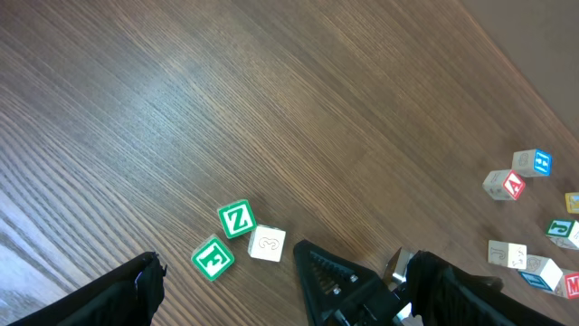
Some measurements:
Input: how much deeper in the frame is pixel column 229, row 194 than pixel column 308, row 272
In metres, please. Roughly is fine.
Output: 0.04
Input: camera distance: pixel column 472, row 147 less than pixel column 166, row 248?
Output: nope
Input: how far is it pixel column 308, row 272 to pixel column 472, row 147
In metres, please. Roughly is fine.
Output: 0.30
